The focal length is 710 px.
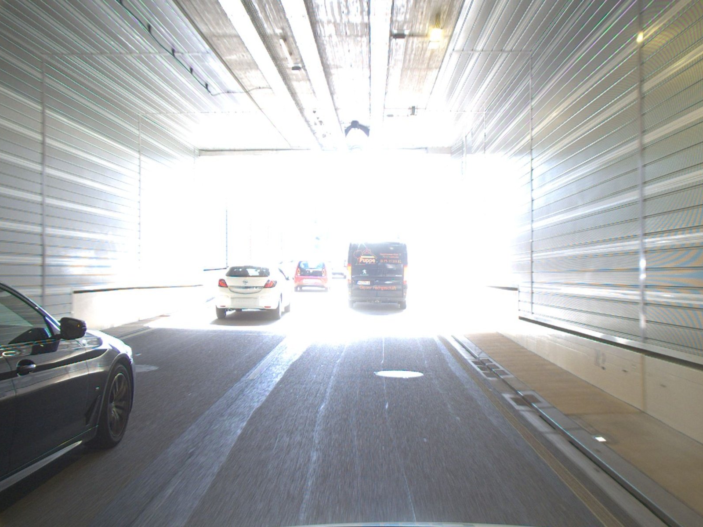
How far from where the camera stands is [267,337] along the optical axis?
46.6 feet

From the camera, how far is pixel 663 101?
22.2 feet

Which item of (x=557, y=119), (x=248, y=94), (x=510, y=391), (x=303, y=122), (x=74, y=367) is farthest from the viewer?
(x=303, y=122)

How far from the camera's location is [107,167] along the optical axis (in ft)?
50.4

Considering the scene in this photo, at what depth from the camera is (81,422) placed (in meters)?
5.35

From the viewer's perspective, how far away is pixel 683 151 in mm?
6297

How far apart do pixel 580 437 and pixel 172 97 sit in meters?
12.2

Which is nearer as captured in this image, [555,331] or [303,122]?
[555,331]

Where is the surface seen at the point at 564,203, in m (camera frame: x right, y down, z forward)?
(3.10, -0.83, 10.18)

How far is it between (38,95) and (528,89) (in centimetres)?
855

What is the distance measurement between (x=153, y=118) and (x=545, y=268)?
36.5 ft

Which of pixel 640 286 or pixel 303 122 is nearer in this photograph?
pixel 640 286

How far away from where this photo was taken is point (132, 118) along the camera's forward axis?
16955mm

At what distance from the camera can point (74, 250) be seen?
1375 centimetres

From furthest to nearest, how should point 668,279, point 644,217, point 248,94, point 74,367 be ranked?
point 248,94
point 644,217
point 668,279
point 74,367

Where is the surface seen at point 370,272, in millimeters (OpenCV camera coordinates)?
(610, 276, 22521)

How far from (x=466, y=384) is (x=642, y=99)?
3980 millimetres

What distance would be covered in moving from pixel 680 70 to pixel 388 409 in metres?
4.31

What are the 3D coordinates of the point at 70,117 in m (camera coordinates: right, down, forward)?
(-5.30, -2.64, 13.61)

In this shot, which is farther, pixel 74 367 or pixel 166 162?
pixel 166 162

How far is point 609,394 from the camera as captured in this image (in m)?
8.28

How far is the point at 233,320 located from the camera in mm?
17975

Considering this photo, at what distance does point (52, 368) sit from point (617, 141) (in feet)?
20.6
